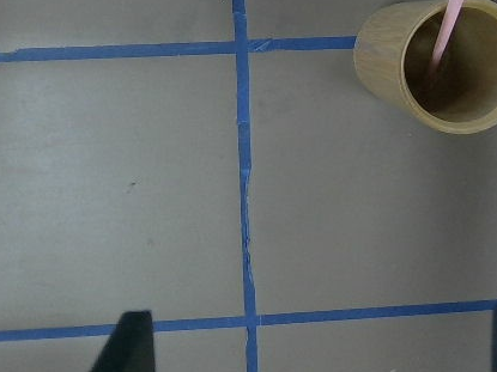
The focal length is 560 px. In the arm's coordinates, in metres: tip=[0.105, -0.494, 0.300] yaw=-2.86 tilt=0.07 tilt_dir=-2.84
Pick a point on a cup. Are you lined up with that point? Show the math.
Cup: pixel (482, 79)
Spot straight below the gripper: (268, 147)
Gap right in the picture ≈ 0.145 m
Gap up in the picture ≈ 0.057 m
Picture right, in the arm's axes = (cos(yaw), sin(yaw)) = (cos(-2.86), sin(-2.86)) = (-0.961, -0.278)
Picture up, in the arm's axes = (-sin(yaw), cos(yaw)) = (0.278, -0.961)
Move = gap right × picture right + gap up × picture up = 0.145 × (-0.961, -0.278) + 0.057 × (0.278, -0.961) = (-0.123, -0.095) m
New position = tip + move = (0.105, -0.494) + (-0.123, -0.095) = (-0.018, -0.589) m
Length of the move = √((-0.123)² + (-0.095)²) = 0.155 m
Lined up (within 0.02 m)? 0.155 ≥ 0.02, so no
